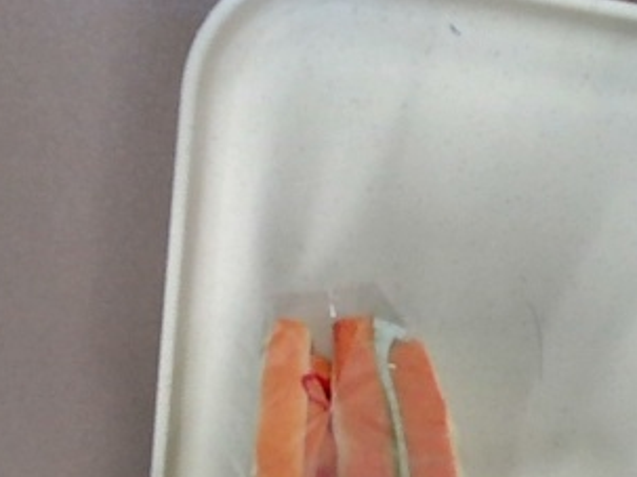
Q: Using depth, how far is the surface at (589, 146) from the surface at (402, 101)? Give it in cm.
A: They're about 4.7 cm apart.
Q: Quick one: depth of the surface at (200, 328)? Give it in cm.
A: It's about 20.5 cm away.
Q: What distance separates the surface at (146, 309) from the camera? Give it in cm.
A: Roughly 20.7 cm from the viewpoint.
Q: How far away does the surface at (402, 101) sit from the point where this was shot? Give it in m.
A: About 0.194 m from the camera.
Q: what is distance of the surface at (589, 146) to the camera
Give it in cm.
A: Depth: 19.6 cm.
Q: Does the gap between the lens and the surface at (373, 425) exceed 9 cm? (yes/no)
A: Yes
